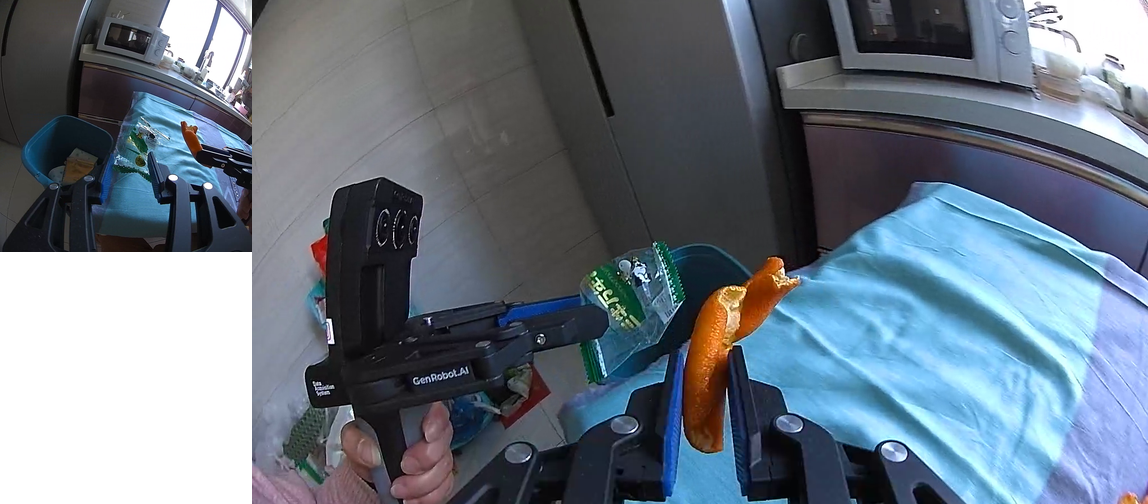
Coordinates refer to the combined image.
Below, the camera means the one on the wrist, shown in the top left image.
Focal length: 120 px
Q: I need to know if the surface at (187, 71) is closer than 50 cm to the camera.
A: no
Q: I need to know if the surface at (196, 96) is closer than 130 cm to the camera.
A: yes
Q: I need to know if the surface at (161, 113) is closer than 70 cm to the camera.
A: yes
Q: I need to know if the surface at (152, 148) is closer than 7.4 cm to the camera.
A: no
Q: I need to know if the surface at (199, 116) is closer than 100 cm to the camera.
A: yes
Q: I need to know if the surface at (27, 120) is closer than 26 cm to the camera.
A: no
